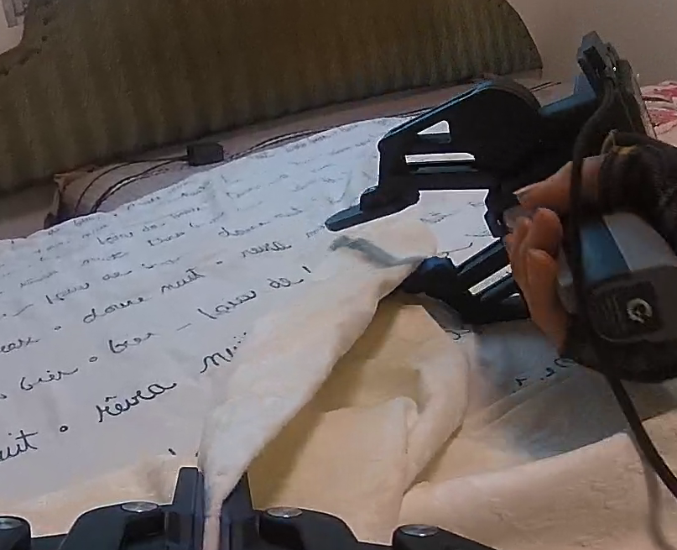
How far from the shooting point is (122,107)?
1.408 m

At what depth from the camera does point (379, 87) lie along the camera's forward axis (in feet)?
5.971

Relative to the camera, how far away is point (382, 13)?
177.4 centimetres

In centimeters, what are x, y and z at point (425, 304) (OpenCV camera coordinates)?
(4.9, 1.6, 34.5)

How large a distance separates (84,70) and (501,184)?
1.317 m

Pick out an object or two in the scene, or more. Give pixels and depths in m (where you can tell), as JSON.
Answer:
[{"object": "headboard", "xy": [225, 48], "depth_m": 1.526}, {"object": "patterned pillow", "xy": [91, 186], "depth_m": 1.202}, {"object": "cream pants", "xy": [392, 374]}]

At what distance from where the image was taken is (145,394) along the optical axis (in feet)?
0.992

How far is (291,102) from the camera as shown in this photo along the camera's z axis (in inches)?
65.59

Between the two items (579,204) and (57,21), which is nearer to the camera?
(579,204)

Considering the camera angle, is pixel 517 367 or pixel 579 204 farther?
pixel 517 367

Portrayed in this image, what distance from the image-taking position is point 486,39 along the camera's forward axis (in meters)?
2.032

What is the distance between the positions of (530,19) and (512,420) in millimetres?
2243

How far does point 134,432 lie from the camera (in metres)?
0.272

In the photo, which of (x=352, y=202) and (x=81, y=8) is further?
(x=81, y=8)

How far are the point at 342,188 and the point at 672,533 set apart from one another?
0.496 m

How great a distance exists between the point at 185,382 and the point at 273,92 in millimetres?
1431

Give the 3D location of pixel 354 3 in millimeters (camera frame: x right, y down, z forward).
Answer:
(74, -790, 1714)

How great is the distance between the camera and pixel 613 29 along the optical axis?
1.947 m
